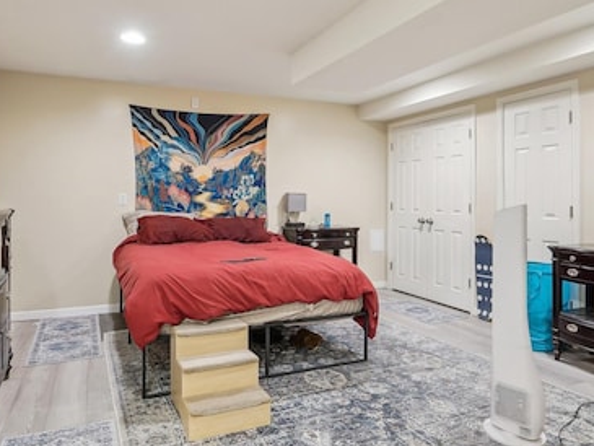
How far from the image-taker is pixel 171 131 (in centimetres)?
465

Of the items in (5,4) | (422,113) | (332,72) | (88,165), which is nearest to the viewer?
(5,4)

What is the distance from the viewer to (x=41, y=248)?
4.15 meters

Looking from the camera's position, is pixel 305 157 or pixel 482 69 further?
pixel 305 157

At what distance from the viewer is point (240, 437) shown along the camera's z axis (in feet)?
7.32

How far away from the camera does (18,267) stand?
4067mm

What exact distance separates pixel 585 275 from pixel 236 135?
3578 mm

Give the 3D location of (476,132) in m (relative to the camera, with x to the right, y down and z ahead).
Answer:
(1.88, -0.97, 4.65)

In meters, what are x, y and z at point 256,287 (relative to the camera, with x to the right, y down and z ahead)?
(-0.27, 0.40, 2.74)

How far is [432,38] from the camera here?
282 centimetres

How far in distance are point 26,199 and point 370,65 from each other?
3490 mm

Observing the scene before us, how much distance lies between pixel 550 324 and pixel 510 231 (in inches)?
71.4

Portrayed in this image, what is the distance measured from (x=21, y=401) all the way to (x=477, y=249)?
409cm

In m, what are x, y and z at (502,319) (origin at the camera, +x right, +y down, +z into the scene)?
(1.06, 0.50, 2.35)

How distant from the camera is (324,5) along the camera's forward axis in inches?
110

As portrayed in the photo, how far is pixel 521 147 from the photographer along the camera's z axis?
4.18 meters

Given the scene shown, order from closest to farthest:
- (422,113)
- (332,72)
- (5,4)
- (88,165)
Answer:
1. (5,4)
2. (332,72)
3. (88,165)
4. (422,113)

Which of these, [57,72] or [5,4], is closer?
[5,4]

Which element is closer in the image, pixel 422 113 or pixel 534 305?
pixel 534 305

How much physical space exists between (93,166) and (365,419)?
3.58 meters

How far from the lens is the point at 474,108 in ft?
15.3

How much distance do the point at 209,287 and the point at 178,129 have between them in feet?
8.74

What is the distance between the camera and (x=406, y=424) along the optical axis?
94.5 inches
